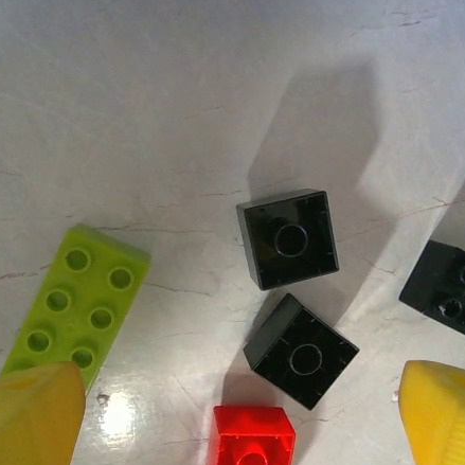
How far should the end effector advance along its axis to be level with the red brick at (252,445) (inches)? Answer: 1.7 inches
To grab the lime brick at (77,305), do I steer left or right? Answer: left
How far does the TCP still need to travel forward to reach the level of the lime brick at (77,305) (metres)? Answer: 0.052 metres
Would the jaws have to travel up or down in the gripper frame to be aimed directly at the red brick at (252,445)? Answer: down
